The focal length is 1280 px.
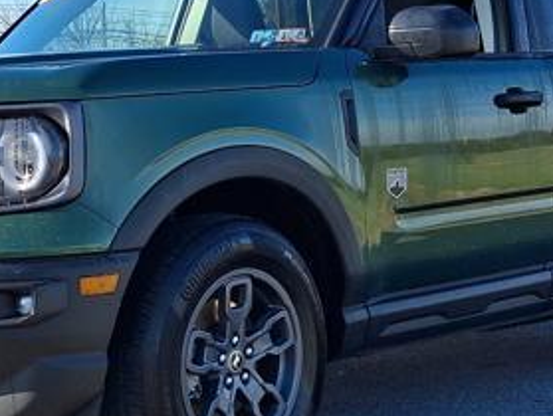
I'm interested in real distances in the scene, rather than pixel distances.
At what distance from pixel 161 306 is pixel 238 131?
62cm

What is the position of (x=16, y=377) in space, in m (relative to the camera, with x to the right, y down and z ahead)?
(-0.71, 0.46, 3.44)

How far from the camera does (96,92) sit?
3.55 m

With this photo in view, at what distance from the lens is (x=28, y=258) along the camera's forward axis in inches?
134

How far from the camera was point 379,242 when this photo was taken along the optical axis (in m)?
4.42

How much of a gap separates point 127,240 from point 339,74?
113 centimetres

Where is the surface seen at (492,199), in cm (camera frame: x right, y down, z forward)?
(81, -3, 489)

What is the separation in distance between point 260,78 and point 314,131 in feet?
0.86

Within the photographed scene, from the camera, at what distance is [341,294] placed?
14.3 feet

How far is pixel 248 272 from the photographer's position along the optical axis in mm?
3966

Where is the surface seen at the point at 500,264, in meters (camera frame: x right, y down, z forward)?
(0.85, 0.22, 4.97)

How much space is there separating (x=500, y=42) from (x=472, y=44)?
69cm

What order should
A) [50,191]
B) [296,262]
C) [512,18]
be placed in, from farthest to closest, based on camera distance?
[512,18]
[296,262]
[50,191]

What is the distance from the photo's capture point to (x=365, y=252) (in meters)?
4.37

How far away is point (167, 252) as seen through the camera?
379cm

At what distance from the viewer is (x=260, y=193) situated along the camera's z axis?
13.8ft

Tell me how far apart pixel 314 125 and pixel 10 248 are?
122 centimetres

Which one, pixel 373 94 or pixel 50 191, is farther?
pixel 373 94

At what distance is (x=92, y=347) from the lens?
11.5 feet

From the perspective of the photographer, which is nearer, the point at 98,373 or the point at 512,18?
the point at 98,373

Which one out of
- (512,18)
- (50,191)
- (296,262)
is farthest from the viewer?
(512,18)

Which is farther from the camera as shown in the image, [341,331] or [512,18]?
[512,18]

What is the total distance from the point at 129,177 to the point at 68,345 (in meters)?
0.51
